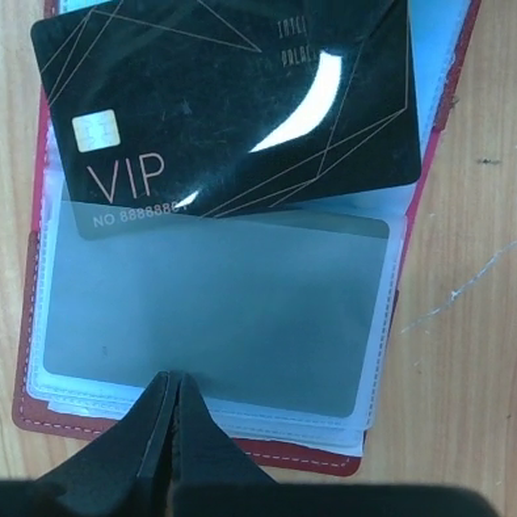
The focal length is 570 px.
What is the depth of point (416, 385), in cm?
16.8
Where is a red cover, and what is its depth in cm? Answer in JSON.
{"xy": [273, 453], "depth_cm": 16.2}
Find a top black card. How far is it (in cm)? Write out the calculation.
Location: (227, 117)
Edge pixels: (54, 126), (412, 71)
Size in the image = √((412 - 54)² + (126 - 71)²) = 362 px
Real size ≈ 8.3 cm
Depth = focal length × real size / size in the image = 570 × 8.3 / 362 = 13.1 cm
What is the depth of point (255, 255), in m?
0.14
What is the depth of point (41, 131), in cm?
15.2
